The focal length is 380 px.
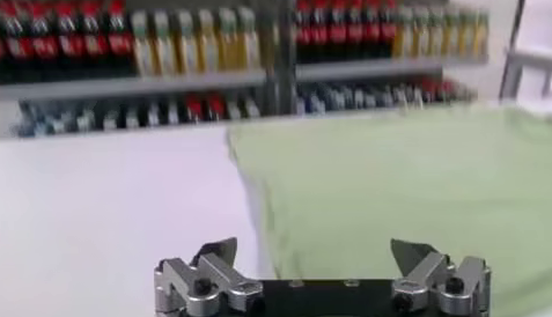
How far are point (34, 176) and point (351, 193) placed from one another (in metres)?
0.351

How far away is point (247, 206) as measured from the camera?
376mm

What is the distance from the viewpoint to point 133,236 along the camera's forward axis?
34.7cm

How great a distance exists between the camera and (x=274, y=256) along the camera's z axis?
31.8 centimetres

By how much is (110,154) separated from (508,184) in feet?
1.493

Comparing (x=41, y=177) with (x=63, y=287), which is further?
(x=41, y=177)

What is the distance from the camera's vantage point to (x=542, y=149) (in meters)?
0.456

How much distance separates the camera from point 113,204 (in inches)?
15.26

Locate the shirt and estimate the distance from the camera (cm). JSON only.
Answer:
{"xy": [443, 189], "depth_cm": 39.0}

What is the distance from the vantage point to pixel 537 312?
0.260 meters

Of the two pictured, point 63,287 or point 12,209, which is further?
point 12,209

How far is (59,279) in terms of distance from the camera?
1.011 feet

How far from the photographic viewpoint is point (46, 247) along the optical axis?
1.112 ft

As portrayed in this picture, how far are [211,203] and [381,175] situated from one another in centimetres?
18.5

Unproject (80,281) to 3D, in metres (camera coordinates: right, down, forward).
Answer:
(-0.152, 0.096, 0.305)

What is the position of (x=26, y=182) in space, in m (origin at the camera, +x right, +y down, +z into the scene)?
(-0.272, 0.026, 0.427)

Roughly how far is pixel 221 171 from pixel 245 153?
46 millimetres

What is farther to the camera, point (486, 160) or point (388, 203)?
point (486, 160)
